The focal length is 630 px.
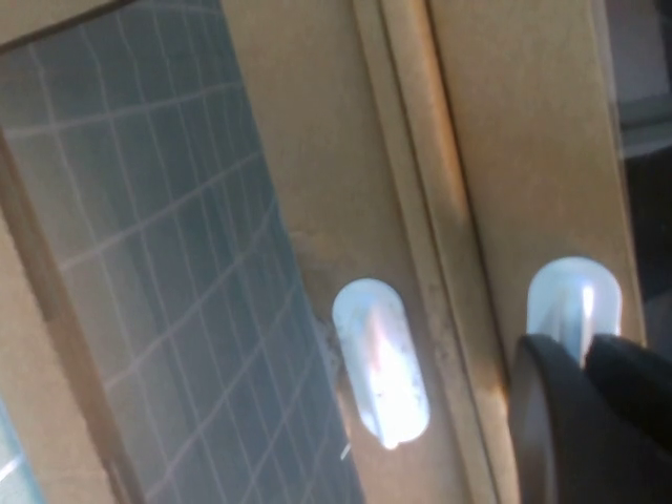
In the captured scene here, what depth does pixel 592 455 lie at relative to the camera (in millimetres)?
74

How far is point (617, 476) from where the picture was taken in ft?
0.228

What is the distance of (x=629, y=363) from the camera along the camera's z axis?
100mm

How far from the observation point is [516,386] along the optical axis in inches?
4.83

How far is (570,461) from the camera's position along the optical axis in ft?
0.240

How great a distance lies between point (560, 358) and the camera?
10.2 centimetres

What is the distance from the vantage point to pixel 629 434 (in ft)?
0.261

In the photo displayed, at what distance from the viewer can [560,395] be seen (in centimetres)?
9.1

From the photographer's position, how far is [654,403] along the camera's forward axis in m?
0.090
